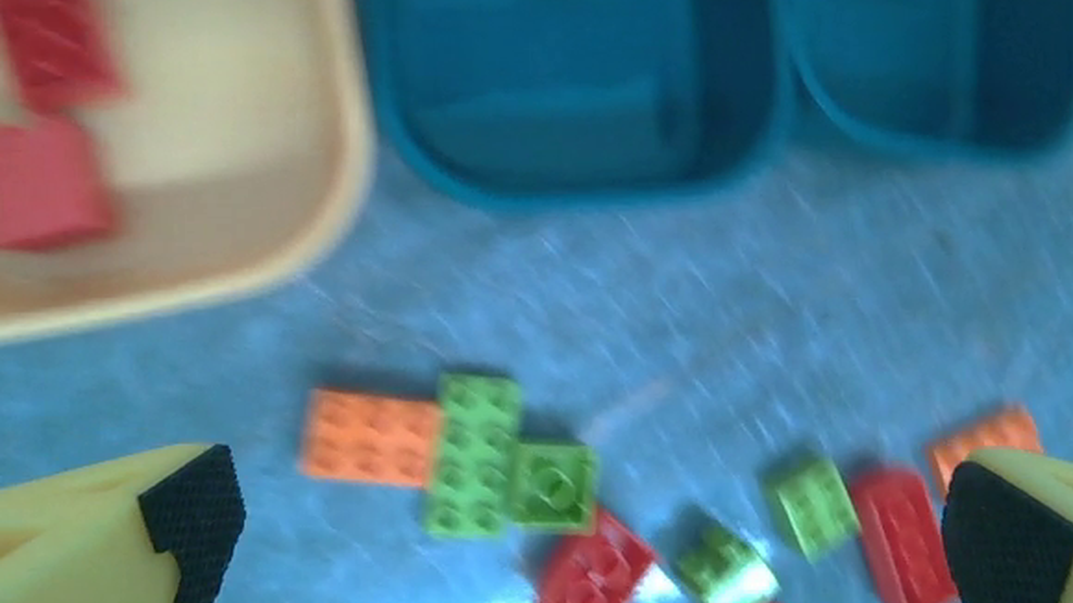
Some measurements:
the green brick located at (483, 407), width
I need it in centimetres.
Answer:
3.0 centimetres wide.
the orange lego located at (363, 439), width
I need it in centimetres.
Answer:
3.1 centimetres wide.
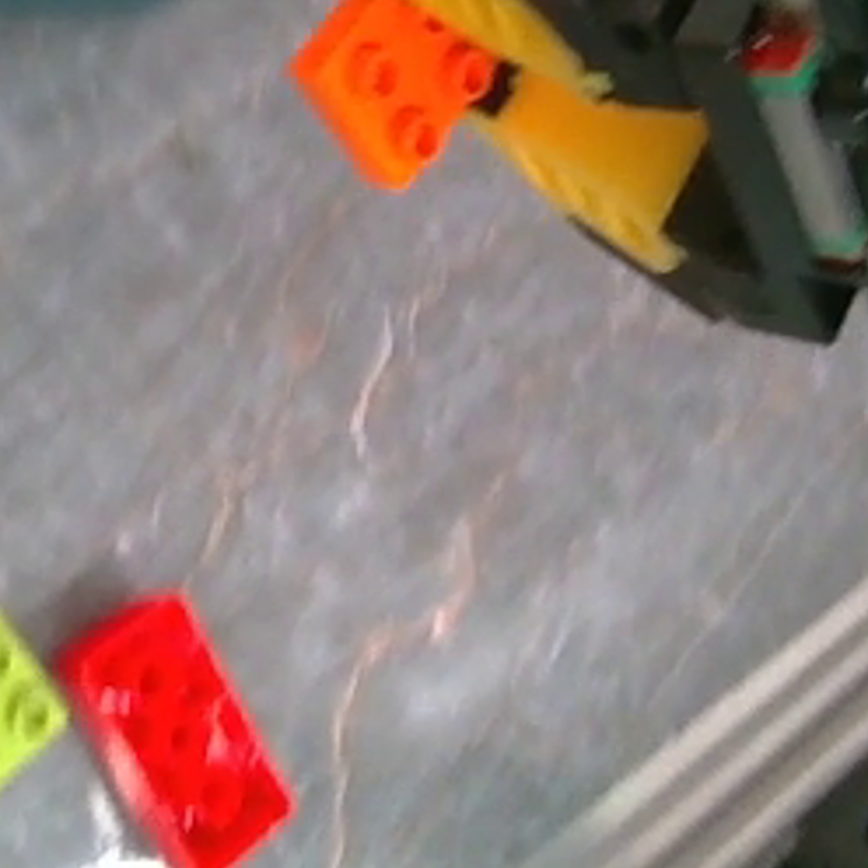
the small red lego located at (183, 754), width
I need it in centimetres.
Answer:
3.5 centimetres wide.
